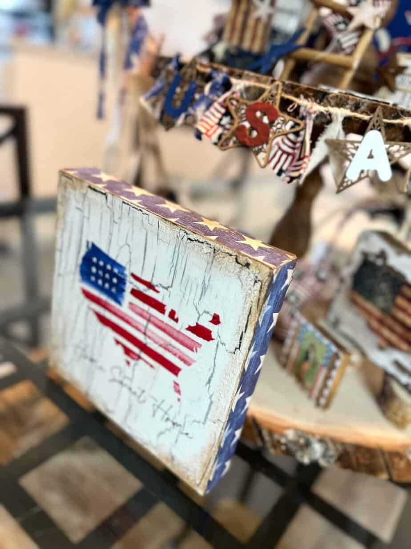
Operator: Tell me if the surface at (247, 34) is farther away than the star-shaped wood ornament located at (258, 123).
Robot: Yep.
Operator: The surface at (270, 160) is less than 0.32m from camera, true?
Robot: Nope.
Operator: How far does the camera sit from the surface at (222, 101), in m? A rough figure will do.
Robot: Approximately 0.54m.
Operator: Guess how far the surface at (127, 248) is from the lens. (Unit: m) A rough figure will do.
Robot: Approximately 0.52m.
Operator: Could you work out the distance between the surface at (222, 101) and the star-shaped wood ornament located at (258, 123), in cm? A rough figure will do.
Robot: Approximately 5cm.
